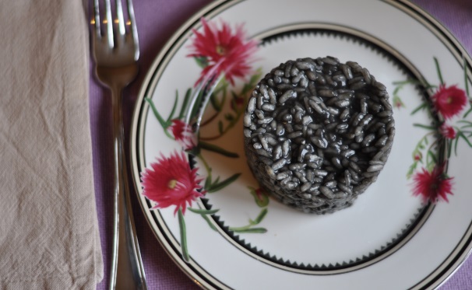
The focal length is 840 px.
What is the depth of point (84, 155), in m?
0.463
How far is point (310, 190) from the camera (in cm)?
43.6
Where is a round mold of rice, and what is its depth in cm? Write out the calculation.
Location: (318, 132)
Opposite edges: (293, 207), (346, 62)
Apparent span = sqrt((346 - 293)^2 + (207 - 62)^2) = 154 px
Physical span ≈ 8.2 cm
Depth = focal length * physical span / apparent span = 840 * 8.2 / 154 = 44.7 cm
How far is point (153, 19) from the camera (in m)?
0.495
